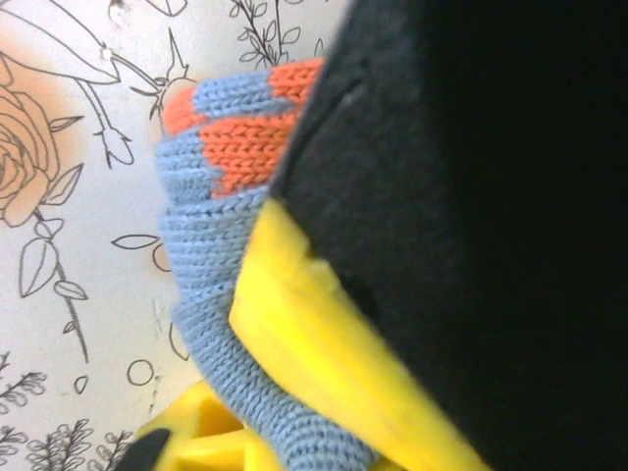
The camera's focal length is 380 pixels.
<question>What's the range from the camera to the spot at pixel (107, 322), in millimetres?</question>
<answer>82 millimetres</answer>
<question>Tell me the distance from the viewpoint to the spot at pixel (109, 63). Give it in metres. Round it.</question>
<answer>0.07 metres</answer>
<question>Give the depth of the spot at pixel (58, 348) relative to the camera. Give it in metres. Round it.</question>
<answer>0.08 metres</answer>
